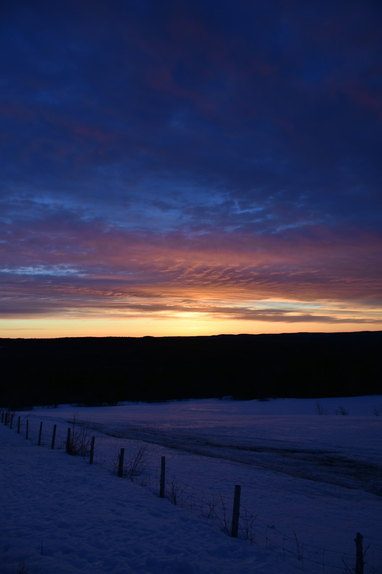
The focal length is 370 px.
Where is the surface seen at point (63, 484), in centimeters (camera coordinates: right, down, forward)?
(-389, 604, 1134)

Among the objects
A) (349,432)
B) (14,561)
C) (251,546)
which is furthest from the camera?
(349,432)

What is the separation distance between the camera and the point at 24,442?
20.4 m

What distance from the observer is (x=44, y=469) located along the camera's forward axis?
43.8 feet

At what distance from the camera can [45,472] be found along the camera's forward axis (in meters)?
12.9

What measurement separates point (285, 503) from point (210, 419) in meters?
25.7

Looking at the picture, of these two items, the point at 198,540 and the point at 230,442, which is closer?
the point at 198,540

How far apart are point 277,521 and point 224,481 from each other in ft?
13.1

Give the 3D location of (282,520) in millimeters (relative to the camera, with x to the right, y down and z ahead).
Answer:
(2329, 5903, 9375)

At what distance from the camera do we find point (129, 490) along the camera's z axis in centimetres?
1081

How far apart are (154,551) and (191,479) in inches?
258

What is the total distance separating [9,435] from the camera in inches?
908

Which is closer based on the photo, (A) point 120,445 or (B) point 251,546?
(B) point 251,546

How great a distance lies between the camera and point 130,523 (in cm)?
812

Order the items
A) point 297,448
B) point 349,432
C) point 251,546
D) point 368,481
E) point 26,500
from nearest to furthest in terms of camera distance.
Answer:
point 251,546, point 26,500, point 368,481, point 297,448, point 349,432

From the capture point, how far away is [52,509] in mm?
8898

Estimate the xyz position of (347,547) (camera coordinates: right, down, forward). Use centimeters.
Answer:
(334, 553, 788)

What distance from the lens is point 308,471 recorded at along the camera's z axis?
1494 centimetres

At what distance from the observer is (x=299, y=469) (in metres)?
15.3

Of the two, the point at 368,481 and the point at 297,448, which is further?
the point at 297,448

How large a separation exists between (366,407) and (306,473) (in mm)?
35427

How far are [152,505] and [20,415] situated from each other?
35863mm

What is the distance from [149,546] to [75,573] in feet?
5.52
